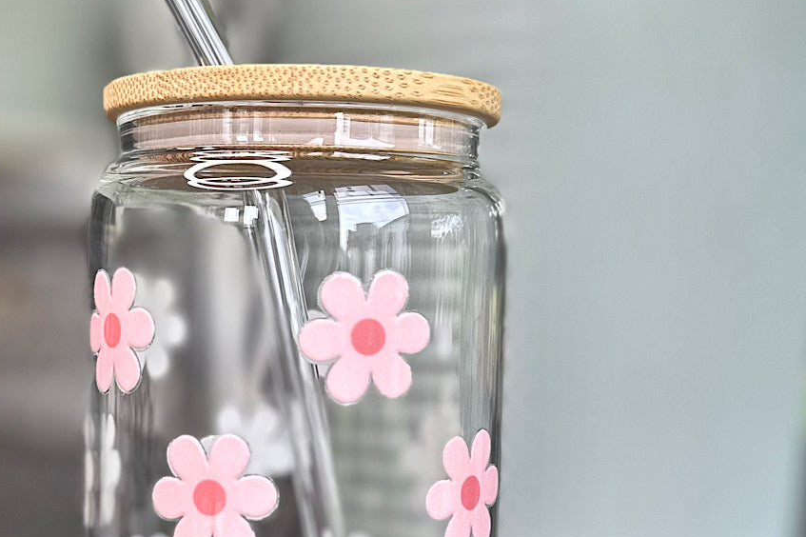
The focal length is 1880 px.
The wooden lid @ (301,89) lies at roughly 309 mm from the camera.
